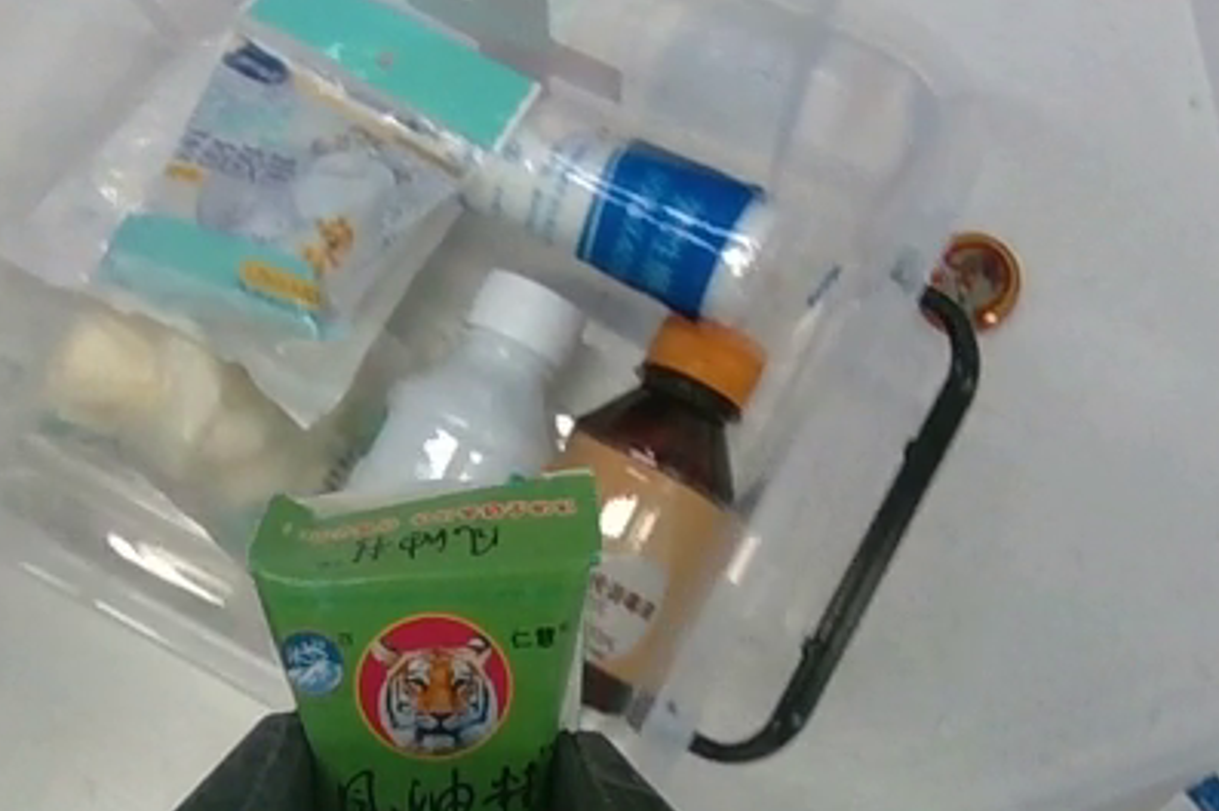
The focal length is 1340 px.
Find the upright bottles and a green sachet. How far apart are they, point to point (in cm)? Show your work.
Upright bottles: at (486, 373), depth ≈ 32.9 cm
Green sachet: at (434, 649), depth ≈ 13.1 cm
Offset in the image plane ≈ 5.9 cm
Depth offset = 32.9 - 13.1 = 19.8 cm
Total distance = √(offset in the image plane² + depth offset²) = √(5.9² + 19.8²) = 20.7 cm
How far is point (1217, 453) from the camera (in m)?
0.34
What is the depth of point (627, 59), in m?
0.30
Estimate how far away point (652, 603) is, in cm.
32.3
